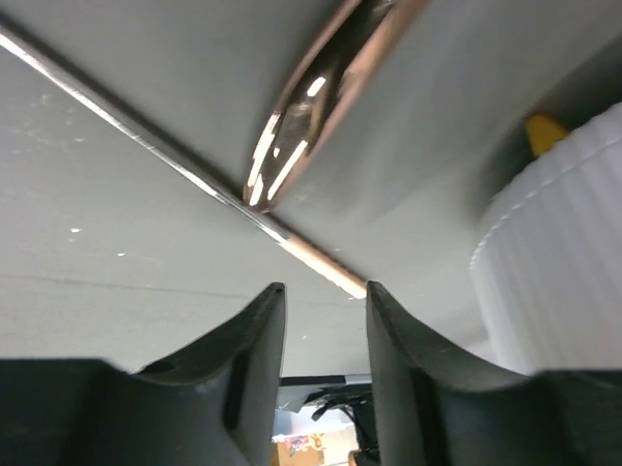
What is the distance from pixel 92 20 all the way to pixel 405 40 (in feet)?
0.215

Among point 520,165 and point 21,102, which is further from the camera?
point 520,165

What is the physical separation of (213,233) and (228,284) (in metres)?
0.050

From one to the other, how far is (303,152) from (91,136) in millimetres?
55

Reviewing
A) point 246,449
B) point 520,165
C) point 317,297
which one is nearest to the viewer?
point 246,449

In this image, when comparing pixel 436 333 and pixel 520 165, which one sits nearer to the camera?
pixel 436 333

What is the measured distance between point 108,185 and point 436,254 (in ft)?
0.494

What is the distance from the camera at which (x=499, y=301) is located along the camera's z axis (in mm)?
119

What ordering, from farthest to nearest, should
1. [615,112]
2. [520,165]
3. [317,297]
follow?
[317,297], [520,165], [615,112]

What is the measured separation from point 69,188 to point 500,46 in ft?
0.406

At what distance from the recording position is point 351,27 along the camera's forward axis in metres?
0.087

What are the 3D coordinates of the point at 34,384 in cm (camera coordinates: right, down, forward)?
(-2.3, 1.3, 3.3)

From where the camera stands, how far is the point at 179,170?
12.0cm

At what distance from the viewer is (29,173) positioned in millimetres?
112

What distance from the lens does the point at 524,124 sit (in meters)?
0.125

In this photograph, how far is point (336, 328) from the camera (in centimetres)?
29.3

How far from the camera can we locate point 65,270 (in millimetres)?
161

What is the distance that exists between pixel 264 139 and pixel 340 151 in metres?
0.024

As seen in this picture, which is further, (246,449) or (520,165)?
(520,165)

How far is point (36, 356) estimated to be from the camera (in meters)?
0.242

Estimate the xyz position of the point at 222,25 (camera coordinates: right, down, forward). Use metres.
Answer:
(-0.018, -0.043, 0.083)

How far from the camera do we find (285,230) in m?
0.159

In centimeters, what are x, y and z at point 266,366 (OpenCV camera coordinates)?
(-1.2, 3.5, 10.6)
